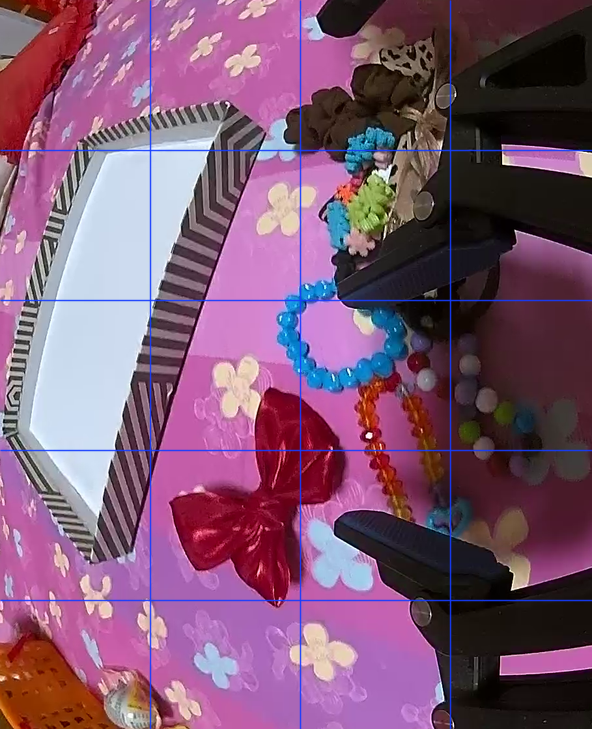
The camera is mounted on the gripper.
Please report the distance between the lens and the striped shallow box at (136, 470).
24.5 centimetres.
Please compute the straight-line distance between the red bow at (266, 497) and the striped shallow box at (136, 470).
10.9 centimetres.
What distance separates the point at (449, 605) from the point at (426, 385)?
10.6 centimetres.
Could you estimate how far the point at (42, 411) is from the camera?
36.0 centimetres.
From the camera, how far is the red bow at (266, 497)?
18.7 centimetres.
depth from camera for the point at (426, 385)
16.2 centimetres.
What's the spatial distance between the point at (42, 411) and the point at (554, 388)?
43.4 centimetres.
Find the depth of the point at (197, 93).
28.3 centimetres.
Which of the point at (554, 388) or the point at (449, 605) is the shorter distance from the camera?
The point at (449, 605).
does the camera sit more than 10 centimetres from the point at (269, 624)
Yep.
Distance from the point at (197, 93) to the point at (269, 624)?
40.1 centimetres.
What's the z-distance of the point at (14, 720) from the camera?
19.9 centimetres.
